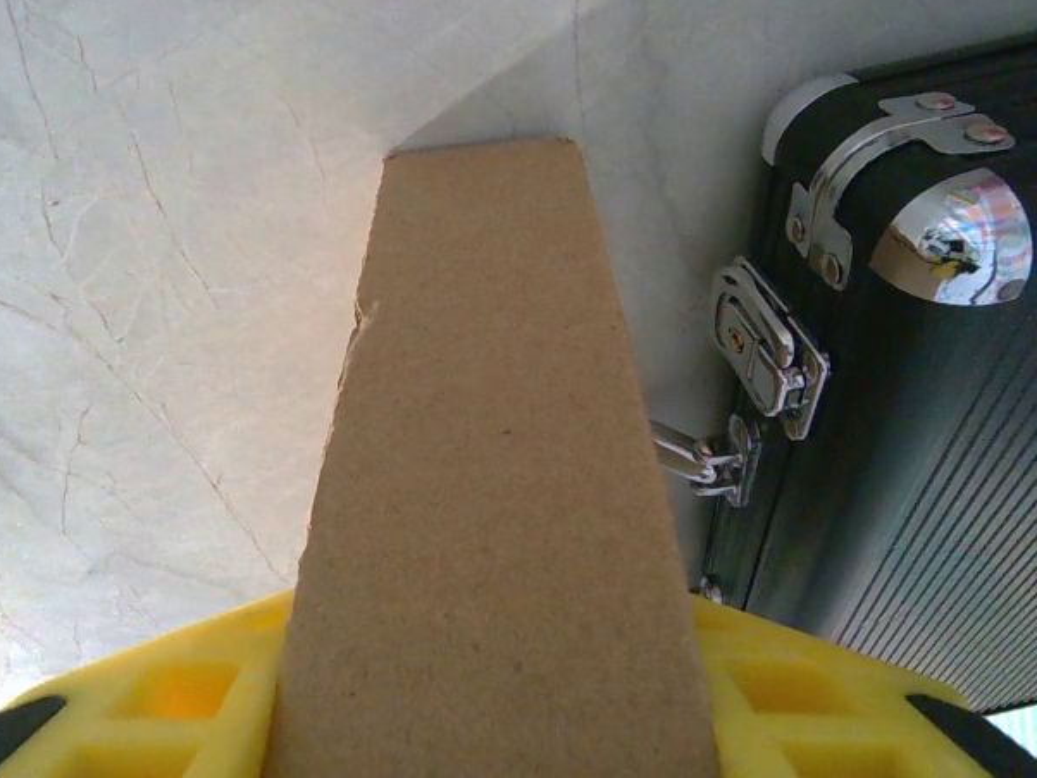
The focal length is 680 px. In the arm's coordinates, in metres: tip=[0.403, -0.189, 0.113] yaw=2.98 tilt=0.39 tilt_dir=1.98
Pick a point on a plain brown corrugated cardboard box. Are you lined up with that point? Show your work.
Plain brown corrugated cardboard box: at (491, 623)
Going straight down, the gripper lands at: (390, 244)
Offset right in the picture ≈ -0.001 m
Offset up in the picture ≈ 0.026 m (as if seen from straight overhead; perspective puts the point's pixel below the landing spot)
Picture right, in the arm's axes = (cos(yaw), sin(yaw)) = (cos(2.98), sin(2.98)) = (-0.987, 0.161)
Picture up, in the arm's axes = (-sin(yaw), cos(yaw)) = (-0.161, -0.987)
Move = offset right × picture right + offset up × picture up = -0.001 × (-0.987, 0.161) + 0.026 × (-0.161, -0.987) = (-0.003, -0.026) m
Goal = tip + move = (0.403, -0.189) + (-0.003, -0.026) = (0.400, -0.215) m
Distance to move = √((-0.003)² + (-0.026)²) = 0.026 m
Lined up (within 0.02 m)? 0.026 ≥ 0.02, so no
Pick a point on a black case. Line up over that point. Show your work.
Black case: at (882, 537)
Going straight down, the gripper lands at: (390, 244)
Offset right in the picture ≈ 0.100 m
Offset up in the picture ≈ -0.047 m
Picture right, in the arm's axes = (cos(yaw), sin(yaw)) = (cos(2.98), sin(2.98)) = (-0.987, 0.161)
Picture up, in the arm's axes = (-sin(yaw), cos(yaw)) = (-0.161, -0.987)
Move = offset right × picture right + offset up × picture up = 0.100 × (-0.987, 0.161) + (-0.047) × (-0.161, -0.987) = (-0.091, 0.062) m
Goal = tip + move = (0.403, -0.189) + (-0.091, 0.062) = (0.312, -0.127) m
Distance to move = √((-0.091)² + 0.062²) = 0.110 m
Lined up before the move (within 0.02 m)? 0.110 ≥ 0.02, so no
